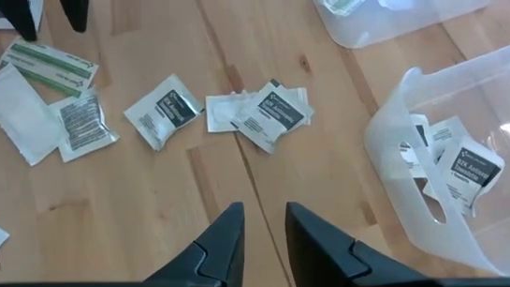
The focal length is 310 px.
Operator: If you flipped this picture across its vertical axis, on which side of the green-striped packet seen at (x=64, y=71) would the fresh packet seen at (x=167, y=108) be: left or right?
Robot: left
Operator: If this photo were mirrored horizontally, which would appear on the left, the green-striped packet seen at (x=64, y=71) or the fresh packet seen at (x=167, y=108)?
Robot: the fresh packet
